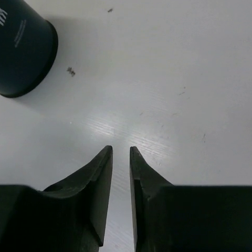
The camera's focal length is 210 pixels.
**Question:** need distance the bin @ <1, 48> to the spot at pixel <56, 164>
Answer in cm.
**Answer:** The direct distance between the bin @ <1, 48> and the spot at pixel <56, 164> works out to 25.4 cm.

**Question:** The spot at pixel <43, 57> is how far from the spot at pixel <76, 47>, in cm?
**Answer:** In the real scene, the spot at pixel <76, 47> and the spot at pixel <43, 57> are separated by 8.0 cm, point to point.

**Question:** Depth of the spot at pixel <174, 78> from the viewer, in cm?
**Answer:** The z-distance from the camera to the spot at pixel <174, 78> is 36.9 cm.

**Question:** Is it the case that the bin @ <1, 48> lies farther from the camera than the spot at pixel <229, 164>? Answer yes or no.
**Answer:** Yes.

